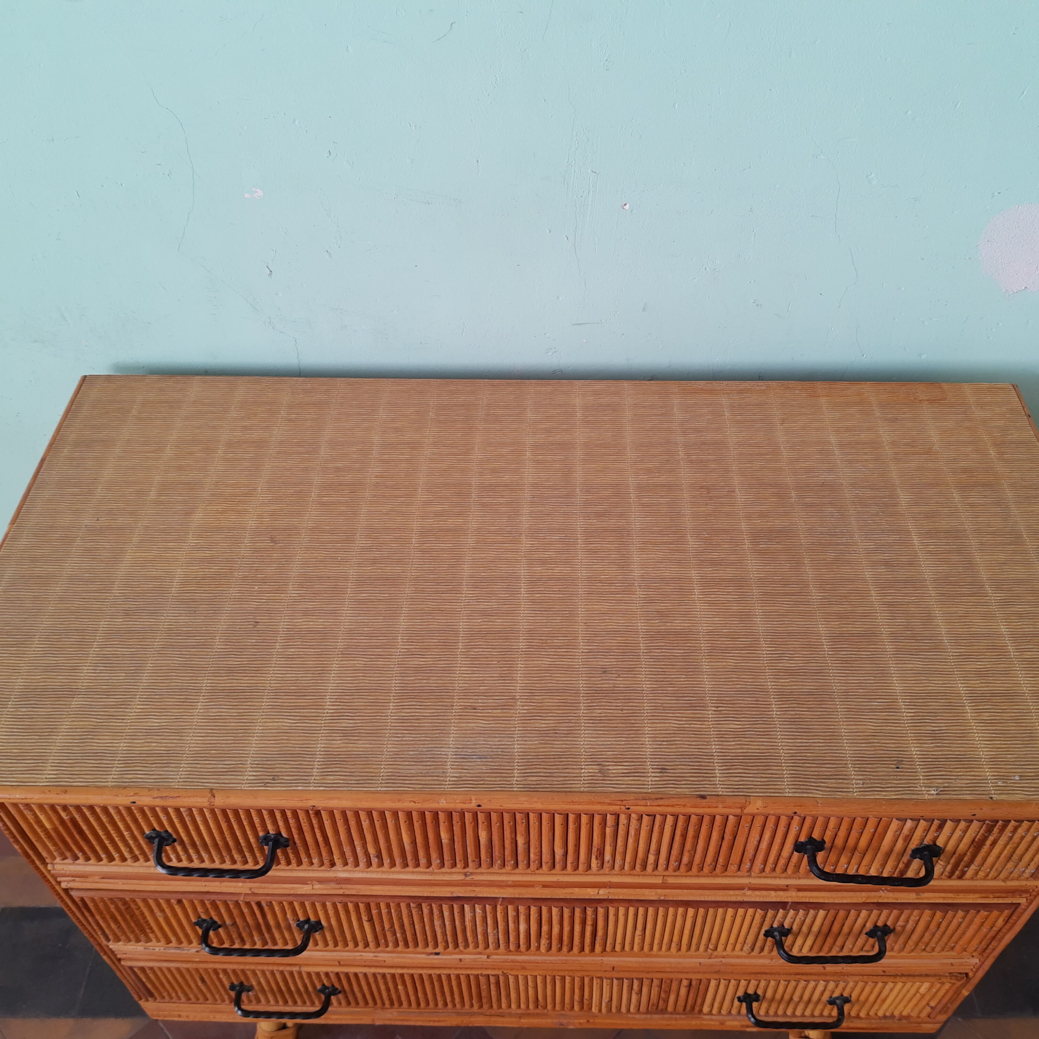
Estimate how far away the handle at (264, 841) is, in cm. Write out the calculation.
Endpoints: (143, 837), (290, 842)
Physical size ≈ 13.5 cm
Size in pixels = sqrt((290 - 143)^2 + (842 - 837)^2) = 147 px
Focal length ≈ 1040 px
Depth = focal length * physical size / size in pixels = 1040 * 13.5 / 147 = 95.5 cm
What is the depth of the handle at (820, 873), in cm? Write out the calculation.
Endpoints: (793, 845), (942, 853)
Physical size ≈ 13.5 cm
Size in pixels = sqrt((942 - 793)^2 + (853 - 845)^2) = 149 px
Depth = focal length * physical size / size in pixels = 1040 * 13.5 / 149 = 94.2 cm
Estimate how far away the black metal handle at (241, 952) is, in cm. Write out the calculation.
Endpoints: (195, 926), (324, 927)
Physical size ≈ 13.6 cm
Size in pixels = sqrt((324 - 195)^2 + (927 - 926)^2) = 129 px
Depth = focal length * physical size / size in pixels = 1040 * 13.6 / 129 = 109.6 cm
